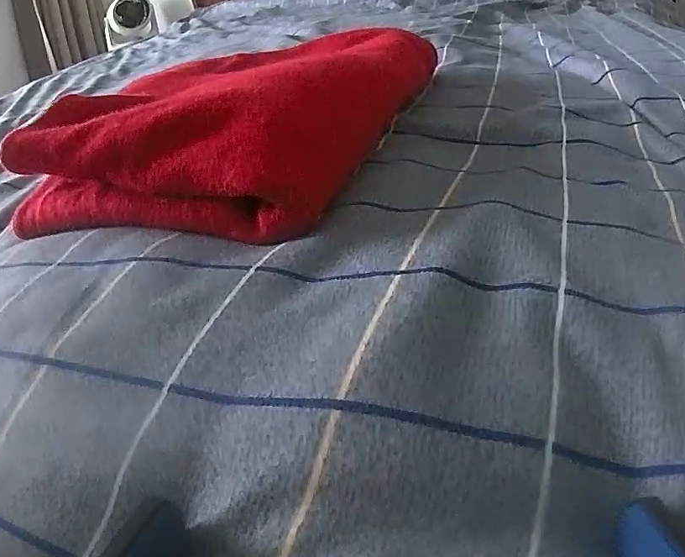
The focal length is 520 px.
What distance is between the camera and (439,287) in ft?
0.465

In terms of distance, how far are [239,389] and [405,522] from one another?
0.053m

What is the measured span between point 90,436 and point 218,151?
0.112 meters

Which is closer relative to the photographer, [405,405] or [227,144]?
[405,405]

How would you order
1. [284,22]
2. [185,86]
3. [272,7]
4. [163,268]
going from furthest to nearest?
[272,7]
[284,22]
[185,86]
[163,268]

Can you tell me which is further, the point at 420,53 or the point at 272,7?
the point at 272,7

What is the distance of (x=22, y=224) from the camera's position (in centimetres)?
23.0

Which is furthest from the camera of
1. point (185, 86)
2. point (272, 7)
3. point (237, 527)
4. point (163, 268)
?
point (272, 7)

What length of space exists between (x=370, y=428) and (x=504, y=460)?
29 mm

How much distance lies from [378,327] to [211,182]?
0.296 ft

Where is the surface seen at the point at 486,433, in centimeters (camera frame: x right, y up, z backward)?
(3.1, -3.3, -10.4)

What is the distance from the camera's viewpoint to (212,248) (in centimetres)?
17.9

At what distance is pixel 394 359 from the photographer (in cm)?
12.2

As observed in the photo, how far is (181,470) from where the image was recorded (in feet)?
0.355

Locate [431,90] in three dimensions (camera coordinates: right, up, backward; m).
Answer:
(0.058, 0.131, -0.341)

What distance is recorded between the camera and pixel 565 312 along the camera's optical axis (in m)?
0.131

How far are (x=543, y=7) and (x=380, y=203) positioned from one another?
106.3 centimetres

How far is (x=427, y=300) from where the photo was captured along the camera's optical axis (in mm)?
138

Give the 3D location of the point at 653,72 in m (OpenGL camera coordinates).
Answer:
(0.256, 0.188, -0.364)

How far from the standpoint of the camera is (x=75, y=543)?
0.315ft

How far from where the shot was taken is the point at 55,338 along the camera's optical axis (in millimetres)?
153

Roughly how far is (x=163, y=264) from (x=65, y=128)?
0.103 metres

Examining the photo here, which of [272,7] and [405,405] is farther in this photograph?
[272,7]
